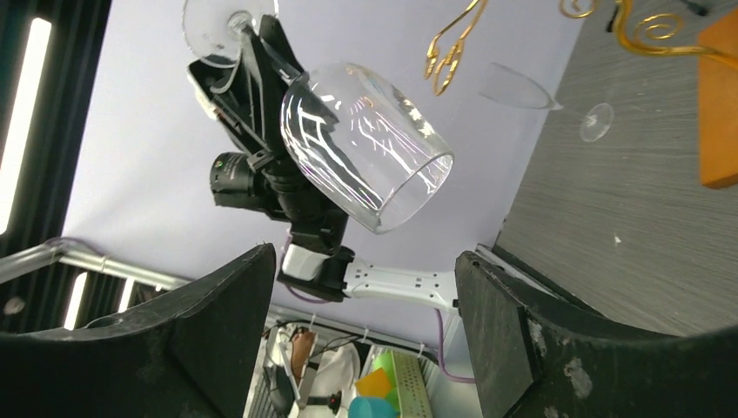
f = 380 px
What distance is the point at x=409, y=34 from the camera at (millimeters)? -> 813 mm
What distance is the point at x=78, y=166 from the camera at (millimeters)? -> 795 mm
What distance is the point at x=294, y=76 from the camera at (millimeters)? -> 235 mm
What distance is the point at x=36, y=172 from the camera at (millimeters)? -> 2124 mm
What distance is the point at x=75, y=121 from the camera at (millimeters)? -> 2235 mm
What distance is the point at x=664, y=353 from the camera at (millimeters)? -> 46 mm
